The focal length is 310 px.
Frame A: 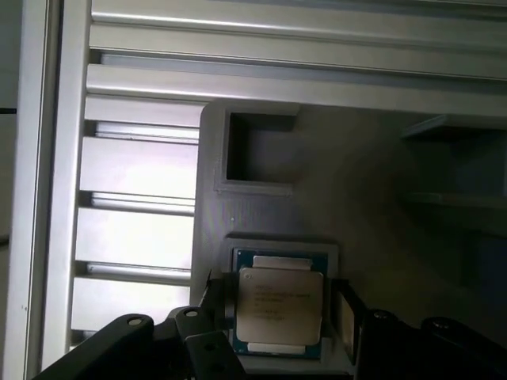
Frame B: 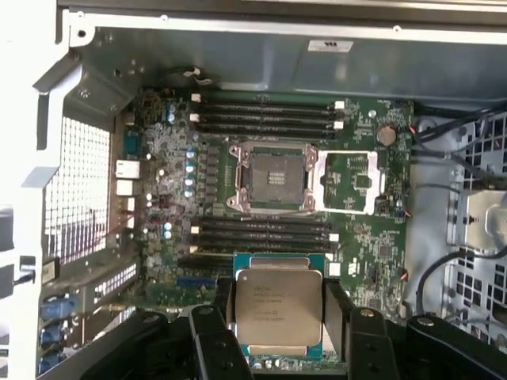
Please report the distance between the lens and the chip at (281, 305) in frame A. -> 6.2 inches
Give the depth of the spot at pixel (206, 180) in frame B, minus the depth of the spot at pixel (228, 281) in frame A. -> 6.8 inches
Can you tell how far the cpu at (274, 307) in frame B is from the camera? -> 6.1 inches
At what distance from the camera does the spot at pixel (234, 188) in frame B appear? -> 13.2 inches
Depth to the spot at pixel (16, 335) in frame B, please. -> 7.4 inches
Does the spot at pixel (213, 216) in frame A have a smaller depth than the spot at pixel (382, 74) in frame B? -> yes
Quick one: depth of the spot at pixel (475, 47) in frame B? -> 7.8 inches
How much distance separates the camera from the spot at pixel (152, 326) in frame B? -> 3.9 inches
